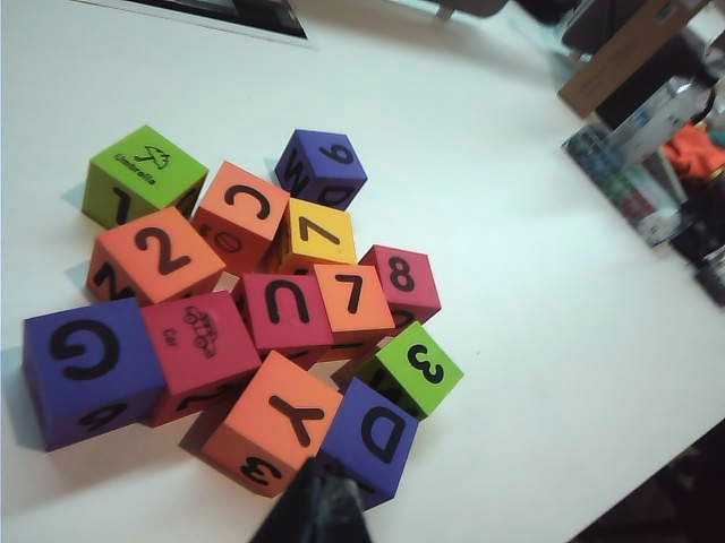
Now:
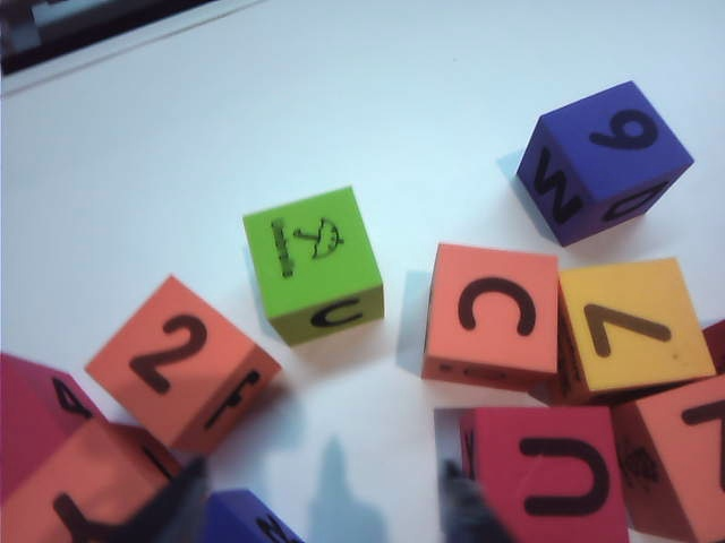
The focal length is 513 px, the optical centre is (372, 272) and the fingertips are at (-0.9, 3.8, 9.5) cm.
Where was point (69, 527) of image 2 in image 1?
out of view
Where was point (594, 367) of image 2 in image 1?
[297, 243]
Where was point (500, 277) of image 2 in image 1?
[254, 189]
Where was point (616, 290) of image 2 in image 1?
[318, 216]
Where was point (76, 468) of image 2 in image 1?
out of view
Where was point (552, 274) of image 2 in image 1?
[285, 199]
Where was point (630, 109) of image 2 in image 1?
[341, 145]
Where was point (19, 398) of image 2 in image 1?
out of view
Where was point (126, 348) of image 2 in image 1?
out of view
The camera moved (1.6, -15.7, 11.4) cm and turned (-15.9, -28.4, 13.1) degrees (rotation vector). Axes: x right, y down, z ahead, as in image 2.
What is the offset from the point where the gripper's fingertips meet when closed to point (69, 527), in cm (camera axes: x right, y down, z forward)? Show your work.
In image 1: out of view, so can't triangulate
Depth ≈ 18.7 cm
Right of the camera = (x − centre x) × depth / focal length = (69 − 372) × 18.7 / 513 = -11.0 cm
Down from the camera = (y − centre y) × depth / focal length = (527 − 272) × 18.7 / 513 = 9.3 cm
From the fingertips = (right, down, depth) − fingertips = (-11.0, 9.3, 18.7) − (-0.9, 3.8, 9.5) = (-10.1, 5.5, 9.2) cm
Between the fingers? no
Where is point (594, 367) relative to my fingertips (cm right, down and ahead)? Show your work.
In image 1: (297, 243)
Lens distortion: small
With the camera's turn undone = (297, 243) rotated by (15.9, 28.4, -13.1) degrees = (538, 75)
Parallax in y = 75 − 367 = -292 px
Pixels from centre = 75 − 272 = -197 px
Depth = (focal length × move down − pixels from centre × move ahead) / parallax = (513 × (-15.7) − (-197) × 11.4) / (-292) = (-8054.1 − (-2245.8)) / (-292) = -5808.3 / (-292) = 19.9 cm
Right of the camera = (x − centre x) × depth / focal length = (594 − 372) × 19.9 / 513 = 8.6 cm
Down from the camera = (y − centre y) × depth / focal length = (367 − 272) × 19.9 / 513 = 3.7 cm
From the fingertips = (right, down, depth) − fingertips = (8.6, 3.7, 19.9) − (-0.9, 3.8, 9.5) = (9.5, -0.1, 10.4) cm
Between the fingers? no
